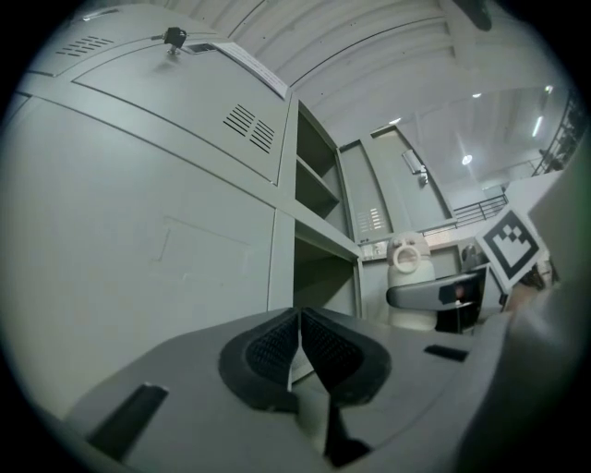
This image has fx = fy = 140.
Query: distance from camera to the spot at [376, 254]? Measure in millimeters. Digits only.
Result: 314
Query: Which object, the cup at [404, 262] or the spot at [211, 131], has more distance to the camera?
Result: cup at [404, 262]
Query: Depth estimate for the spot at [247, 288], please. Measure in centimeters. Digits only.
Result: 10.0
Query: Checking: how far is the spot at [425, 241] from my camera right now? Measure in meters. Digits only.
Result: 0.153
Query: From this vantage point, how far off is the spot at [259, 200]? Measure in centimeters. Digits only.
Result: 13.1
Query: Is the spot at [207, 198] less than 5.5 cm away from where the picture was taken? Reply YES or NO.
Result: NO
